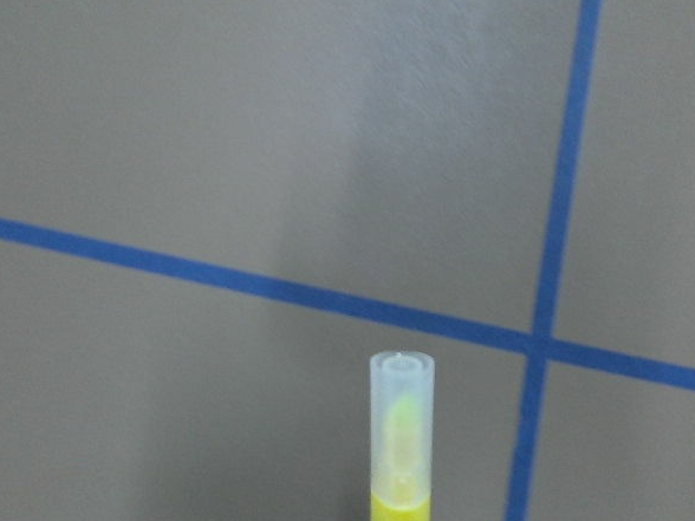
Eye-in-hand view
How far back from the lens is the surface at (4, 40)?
Approximately 26.7 cm
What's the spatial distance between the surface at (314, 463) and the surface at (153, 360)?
Approximately 8.9 cm
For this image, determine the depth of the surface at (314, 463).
Approximately 24.8 cm
